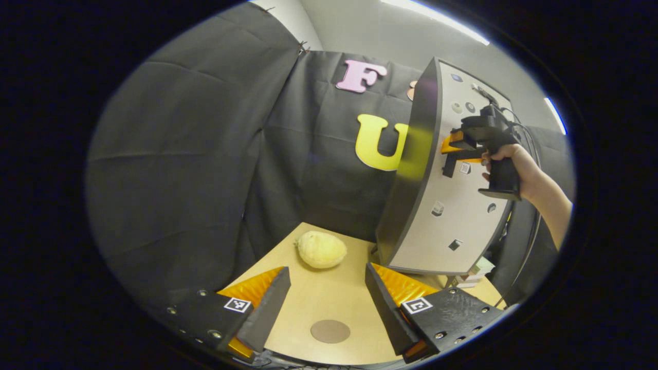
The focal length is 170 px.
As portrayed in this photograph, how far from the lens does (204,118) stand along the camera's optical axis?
463mm

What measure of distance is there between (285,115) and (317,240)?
0.718 meters

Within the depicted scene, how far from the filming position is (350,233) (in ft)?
2.909

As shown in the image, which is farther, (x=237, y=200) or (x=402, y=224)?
(x=237, y=200)

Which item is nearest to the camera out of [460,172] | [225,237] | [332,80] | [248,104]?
[460,172]

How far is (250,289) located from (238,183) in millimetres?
747

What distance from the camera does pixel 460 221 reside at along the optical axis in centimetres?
37.5

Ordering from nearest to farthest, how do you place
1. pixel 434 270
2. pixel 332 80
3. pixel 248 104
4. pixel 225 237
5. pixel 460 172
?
pixel 460 172
pixel 434 270
pixel 248 104
pixel 225 237
pixel 332 80

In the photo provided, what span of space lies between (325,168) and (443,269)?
76.1 centimetres

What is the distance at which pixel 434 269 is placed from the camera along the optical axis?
1.383ft

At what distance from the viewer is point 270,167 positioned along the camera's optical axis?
2.741 ft

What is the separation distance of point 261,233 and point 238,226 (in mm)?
174

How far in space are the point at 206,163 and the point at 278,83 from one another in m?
0.624

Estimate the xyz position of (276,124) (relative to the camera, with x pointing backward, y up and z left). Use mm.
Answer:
(-791, 382, 279)

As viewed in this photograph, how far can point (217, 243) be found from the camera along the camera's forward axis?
65.6 cm

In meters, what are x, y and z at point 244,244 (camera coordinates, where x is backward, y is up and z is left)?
(-0.866, -0.409, 0.517)

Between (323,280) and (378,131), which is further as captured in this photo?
(378,131)

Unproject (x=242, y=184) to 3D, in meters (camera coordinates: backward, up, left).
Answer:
(-0.750, 0.015, 0.432)

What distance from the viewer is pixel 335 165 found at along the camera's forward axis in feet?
2.748

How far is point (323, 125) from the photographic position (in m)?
0.822

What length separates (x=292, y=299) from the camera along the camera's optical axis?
37.0 centimetres

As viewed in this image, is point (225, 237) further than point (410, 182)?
Yes

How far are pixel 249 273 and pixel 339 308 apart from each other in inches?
12.42
